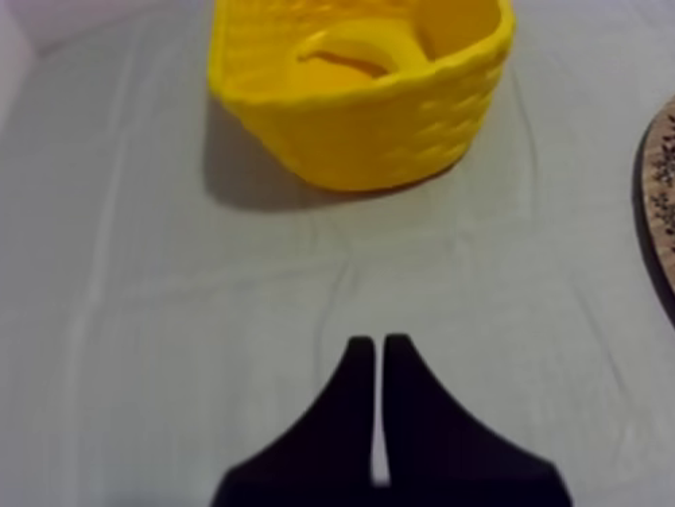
How far is the basket at (363, 134) from me, looking through this camera? Round it. Spell it out. twenty-nine centimetres
distance camera the surface at (589, 220)
Round it. Spell it out. thirty-two centimetres
Quick one: depth of the surface at (264, 28)? Round it. Spell it out. forty-one centimetres
Which is the more distant of the surface at (23, 64) and the surface at (468, 286)? the surface at (23, 64)
Find the depth of the surface at (324, 115). Round it. Spell it out. twenty-seven centimetres
Is the surface at (139, 384) in excess of 80 centimetres from the lens? (Y/N) N
Range to the surface at (412, 72)? Round it. Spell it out. twenty-six centimetres
